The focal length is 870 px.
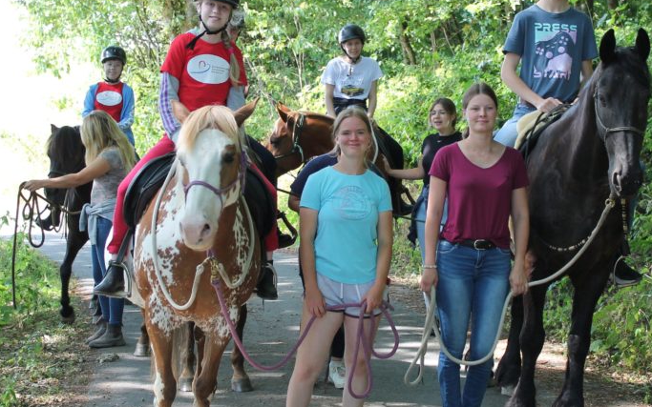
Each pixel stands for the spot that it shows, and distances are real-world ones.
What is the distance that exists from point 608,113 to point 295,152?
13.0 ft

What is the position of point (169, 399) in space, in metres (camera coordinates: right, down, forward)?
(-0.91, 1.15, 5.15)

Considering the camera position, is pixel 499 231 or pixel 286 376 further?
pixel 286 376

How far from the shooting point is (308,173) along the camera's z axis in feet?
19.9

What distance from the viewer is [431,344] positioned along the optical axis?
321 inches

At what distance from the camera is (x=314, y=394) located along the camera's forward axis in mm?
6764

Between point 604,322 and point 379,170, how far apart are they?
2.40 m

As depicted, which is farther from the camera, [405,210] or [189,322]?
[405,210]

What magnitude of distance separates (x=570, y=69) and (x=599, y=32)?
492cm

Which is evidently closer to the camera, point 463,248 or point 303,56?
point 463,248

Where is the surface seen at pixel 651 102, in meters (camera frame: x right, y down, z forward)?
(3.23, -1.00, 8.54)

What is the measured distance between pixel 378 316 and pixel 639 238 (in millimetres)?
3916

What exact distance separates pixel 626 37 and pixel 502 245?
623 cm

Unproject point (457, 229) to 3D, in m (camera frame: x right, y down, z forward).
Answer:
(0.78, 0.15, 5.12)

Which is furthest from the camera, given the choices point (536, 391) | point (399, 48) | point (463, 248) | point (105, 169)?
point (399, 48)

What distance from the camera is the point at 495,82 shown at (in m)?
12.0

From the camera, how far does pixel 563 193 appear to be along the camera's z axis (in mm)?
5653

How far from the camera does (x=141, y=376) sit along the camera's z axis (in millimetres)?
7405

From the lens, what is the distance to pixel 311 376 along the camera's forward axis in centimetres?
505

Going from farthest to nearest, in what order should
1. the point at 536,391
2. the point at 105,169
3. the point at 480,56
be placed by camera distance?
the point at 480,56, the point at 105,169, the point at 536,391

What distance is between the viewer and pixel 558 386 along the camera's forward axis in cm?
675

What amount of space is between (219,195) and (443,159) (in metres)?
1.41

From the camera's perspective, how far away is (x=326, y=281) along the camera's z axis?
5.06 metres
